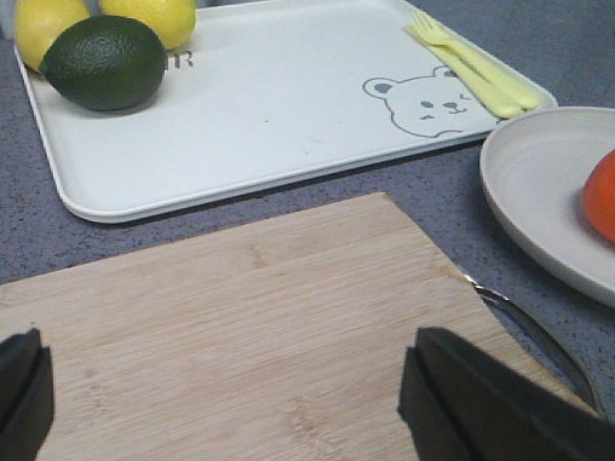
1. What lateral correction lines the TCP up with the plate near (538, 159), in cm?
Right: 21.8cm
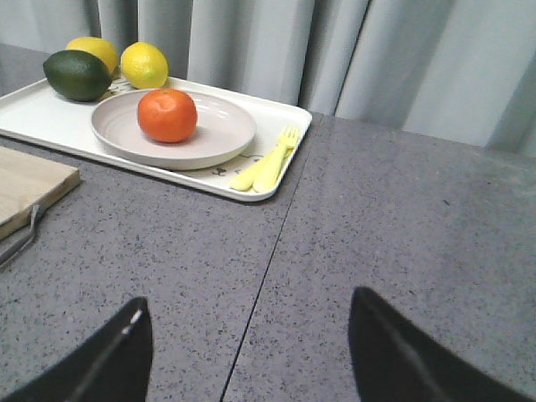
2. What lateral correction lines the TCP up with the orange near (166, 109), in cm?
Left: 9.2cm
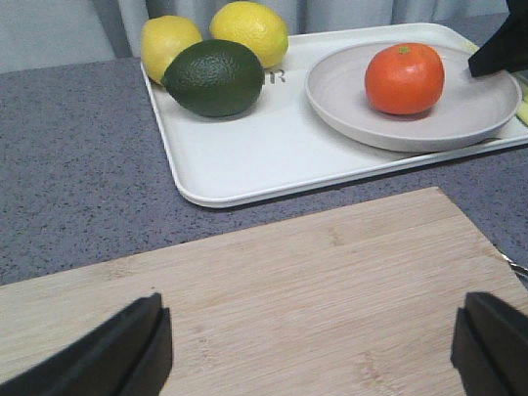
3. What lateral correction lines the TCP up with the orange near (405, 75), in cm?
Right: 8.4cm
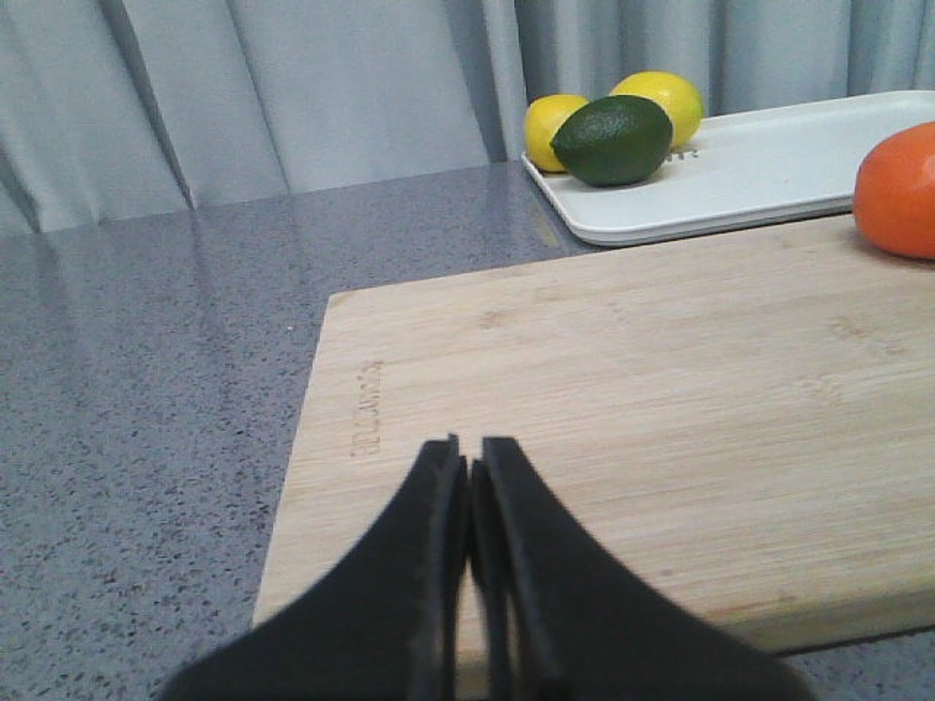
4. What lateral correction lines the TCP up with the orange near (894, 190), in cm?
Right: 18.4cm
